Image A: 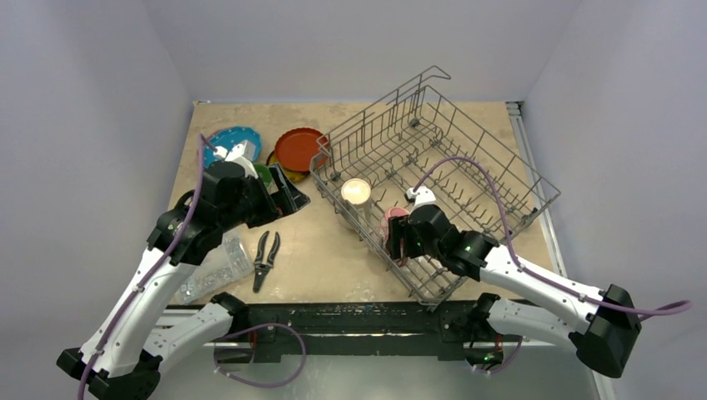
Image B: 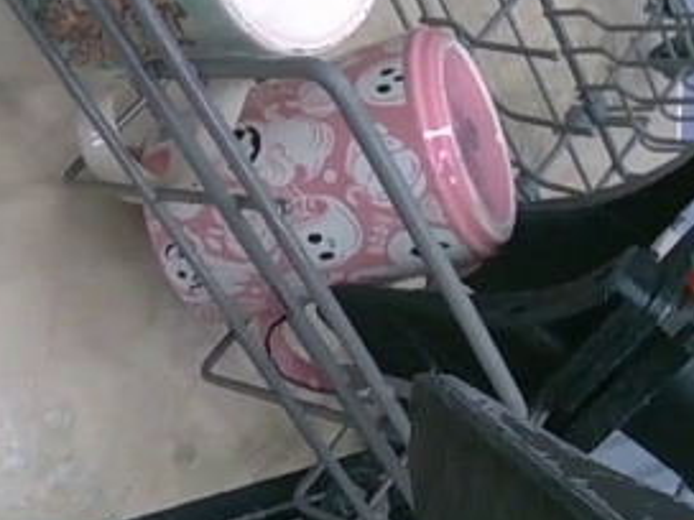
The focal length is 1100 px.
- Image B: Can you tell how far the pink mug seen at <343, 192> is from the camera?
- Looks like 38.0 cm.
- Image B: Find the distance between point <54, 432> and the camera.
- The camera is 45.7 cm from point <54, 432>.
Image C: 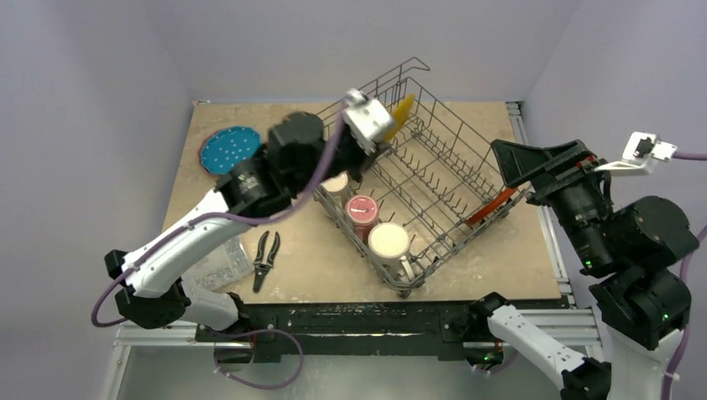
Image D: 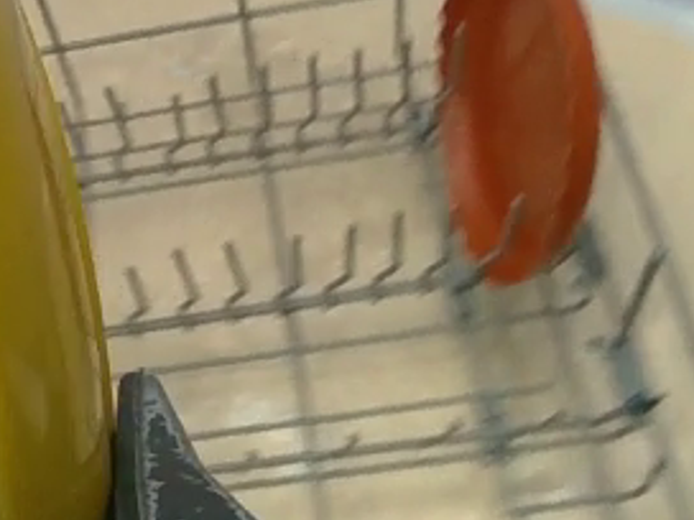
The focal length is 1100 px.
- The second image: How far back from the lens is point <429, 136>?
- About 37.7 cm.
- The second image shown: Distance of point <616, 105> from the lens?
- The depth is 71.0 cm.
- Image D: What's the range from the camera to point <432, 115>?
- 70.3 cm or so.
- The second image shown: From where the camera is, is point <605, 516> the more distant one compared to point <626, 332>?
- no
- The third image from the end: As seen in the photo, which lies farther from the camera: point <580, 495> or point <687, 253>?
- Point <687, 253> is more distant.
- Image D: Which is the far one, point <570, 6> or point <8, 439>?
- point <570, 6>
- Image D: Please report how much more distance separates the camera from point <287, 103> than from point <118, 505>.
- It's 62.0 cm farther away.
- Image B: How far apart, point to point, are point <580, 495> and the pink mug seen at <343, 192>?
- It's about 28.1 cm.
